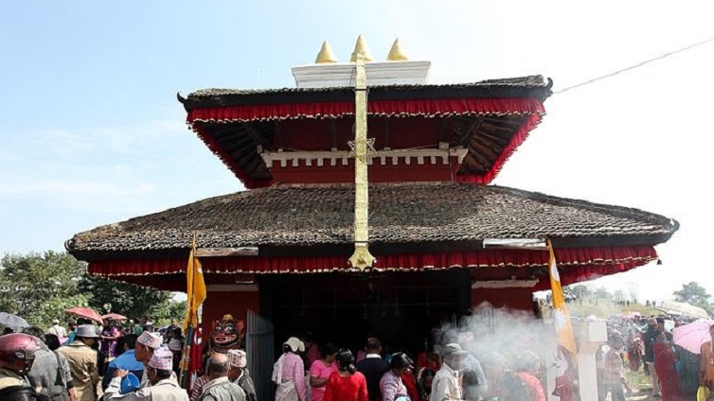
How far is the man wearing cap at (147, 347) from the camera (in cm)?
500.4
